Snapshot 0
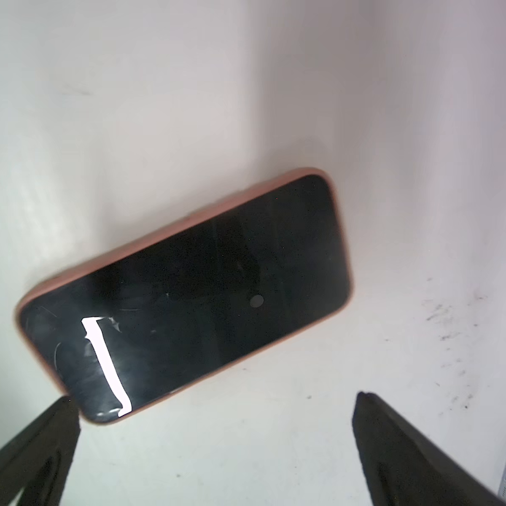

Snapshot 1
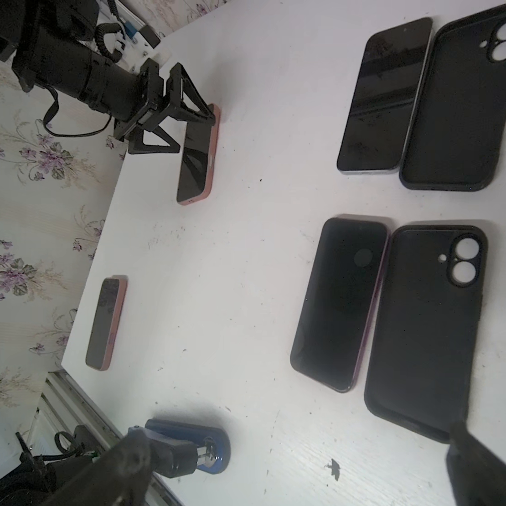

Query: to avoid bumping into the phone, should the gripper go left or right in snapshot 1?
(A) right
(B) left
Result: (B) left
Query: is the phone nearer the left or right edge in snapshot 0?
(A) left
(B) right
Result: (A) left
